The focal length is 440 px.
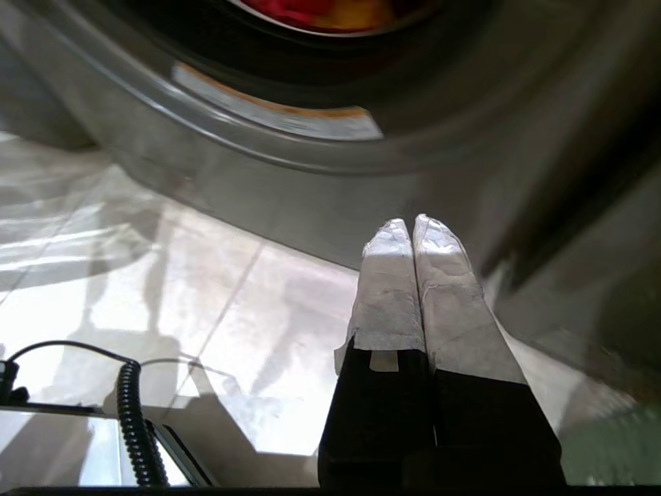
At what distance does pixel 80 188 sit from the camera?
83.5 centimetres

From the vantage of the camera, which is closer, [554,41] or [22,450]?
[554,41]

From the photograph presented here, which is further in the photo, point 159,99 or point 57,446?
point 159,99

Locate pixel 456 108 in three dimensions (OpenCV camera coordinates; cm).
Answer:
(11.0, -12.1, 37.7)

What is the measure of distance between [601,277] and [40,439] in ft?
1.896

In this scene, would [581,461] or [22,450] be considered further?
[581,461]

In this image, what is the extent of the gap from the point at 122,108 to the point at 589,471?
70.6 cm

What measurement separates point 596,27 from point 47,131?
0.871 m

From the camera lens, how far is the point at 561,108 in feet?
1.003

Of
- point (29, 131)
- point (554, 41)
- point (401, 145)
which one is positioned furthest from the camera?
point (29, 131)

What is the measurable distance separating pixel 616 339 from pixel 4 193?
1007 millimetres

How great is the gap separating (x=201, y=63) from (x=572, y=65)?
0.362 meters

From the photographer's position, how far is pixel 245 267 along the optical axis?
769 millimetres

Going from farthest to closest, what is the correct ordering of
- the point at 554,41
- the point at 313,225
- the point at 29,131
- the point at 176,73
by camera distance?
the point at 29,131
the point at 313,225
the point at 176,73
the point at 554,41

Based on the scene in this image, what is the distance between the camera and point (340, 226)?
0.618 metres

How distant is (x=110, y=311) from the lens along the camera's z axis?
0.750 m

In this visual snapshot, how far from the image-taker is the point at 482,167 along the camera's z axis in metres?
0.395

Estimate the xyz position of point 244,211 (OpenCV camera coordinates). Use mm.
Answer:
(-132, -56, 704)

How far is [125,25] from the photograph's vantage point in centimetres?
47.1

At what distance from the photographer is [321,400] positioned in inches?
26.97

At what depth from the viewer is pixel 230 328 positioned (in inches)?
28.79

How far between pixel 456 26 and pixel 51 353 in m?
0.740

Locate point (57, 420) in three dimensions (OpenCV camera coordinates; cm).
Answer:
(-26.4, 16.8, 45.5)
